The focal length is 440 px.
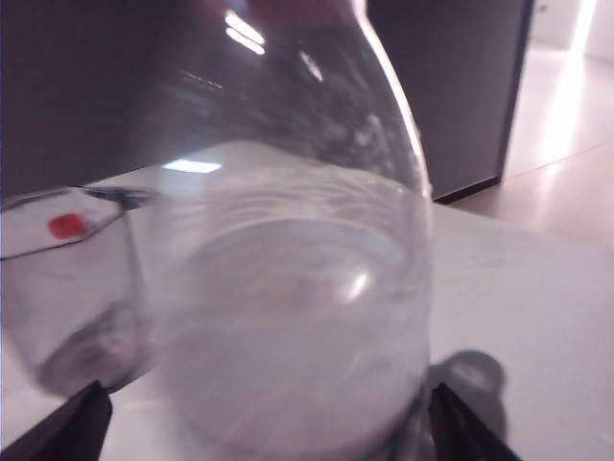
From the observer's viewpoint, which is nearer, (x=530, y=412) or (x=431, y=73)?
(x=530, y=412)

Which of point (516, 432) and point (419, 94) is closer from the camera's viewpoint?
point (516, 432)

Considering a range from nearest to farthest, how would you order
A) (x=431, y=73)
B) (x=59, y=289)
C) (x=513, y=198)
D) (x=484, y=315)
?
1. (x=59, y=289)
2. (x=484, y=315)
3. (x=431, y=73)
4. (x=513, y=198)

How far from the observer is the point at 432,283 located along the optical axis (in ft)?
1.11

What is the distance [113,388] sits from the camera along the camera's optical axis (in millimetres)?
261

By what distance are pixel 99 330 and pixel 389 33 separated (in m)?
1.66

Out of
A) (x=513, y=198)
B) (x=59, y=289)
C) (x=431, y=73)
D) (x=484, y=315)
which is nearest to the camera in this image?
(x=59, y=289)

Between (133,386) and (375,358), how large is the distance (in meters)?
0.15

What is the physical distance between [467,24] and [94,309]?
2.05 m

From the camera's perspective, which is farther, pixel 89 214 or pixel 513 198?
pixel 513 198

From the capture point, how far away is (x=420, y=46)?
1.77 metres

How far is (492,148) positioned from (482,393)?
2401 mm

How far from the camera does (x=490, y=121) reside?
2.30 metres

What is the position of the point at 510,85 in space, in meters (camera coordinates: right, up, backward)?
(1.032, 0.744, -2.282)

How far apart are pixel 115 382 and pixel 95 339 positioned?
0.03 meters

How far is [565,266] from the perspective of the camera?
1.187 ft

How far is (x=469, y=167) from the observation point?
92.37 inches

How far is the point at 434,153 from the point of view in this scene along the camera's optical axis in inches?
83.02

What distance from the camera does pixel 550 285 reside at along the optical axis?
0.34 m

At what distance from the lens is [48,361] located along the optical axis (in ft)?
0.78

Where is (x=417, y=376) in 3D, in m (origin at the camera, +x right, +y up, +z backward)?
(0.064, -0.089, -0.265)

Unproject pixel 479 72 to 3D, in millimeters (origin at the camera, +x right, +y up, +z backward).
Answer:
(788, 740, -2075)

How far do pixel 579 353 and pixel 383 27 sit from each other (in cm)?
157.1
